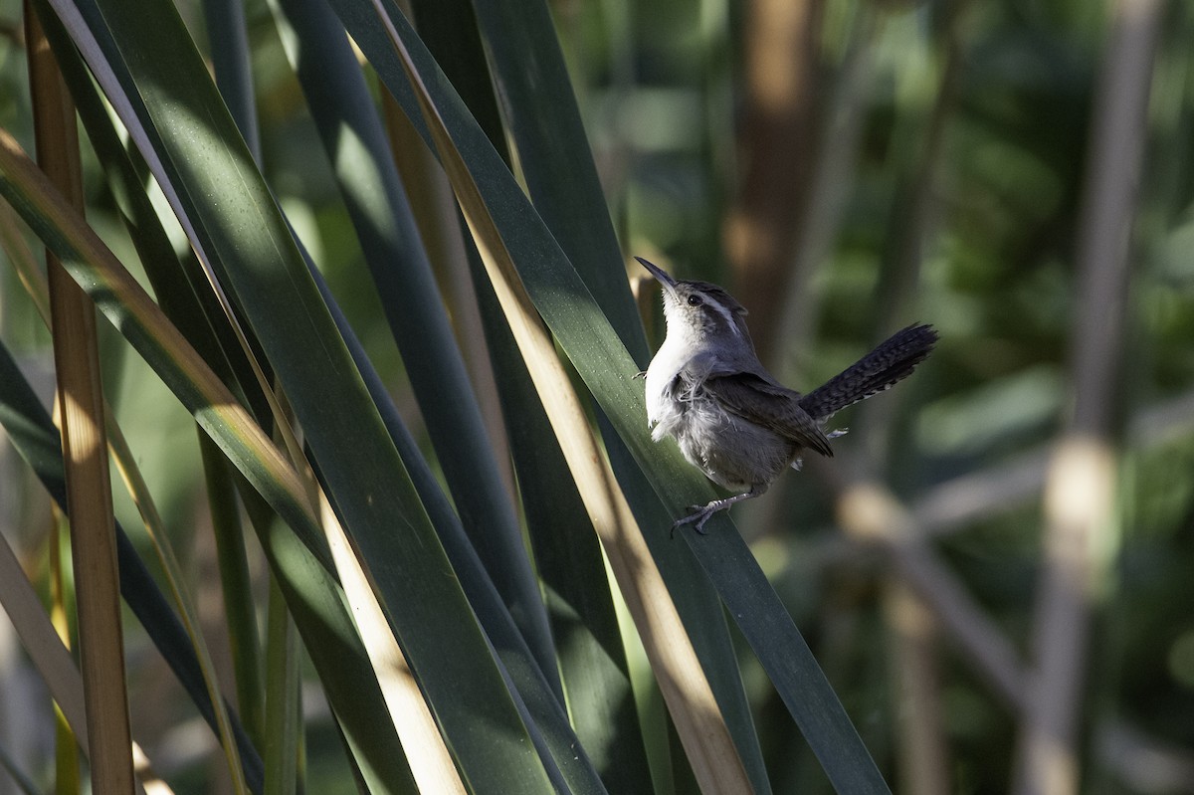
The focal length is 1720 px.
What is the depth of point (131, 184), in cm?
39.7
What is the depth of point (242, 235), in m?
0.362
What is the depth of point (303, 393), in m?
0.361
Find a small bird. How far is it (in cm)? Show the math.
Position in the image: (747, 395)
Endpoints: (647, 388), (909, 374)
Size in pixels = √((909 - 647)² + (388 - 374)²) = 262 px
True size ≈ 8.3 cm
Distance = focal length × true size / size in pixels = 1720 × 8.3 / 262 = 54.5 cm
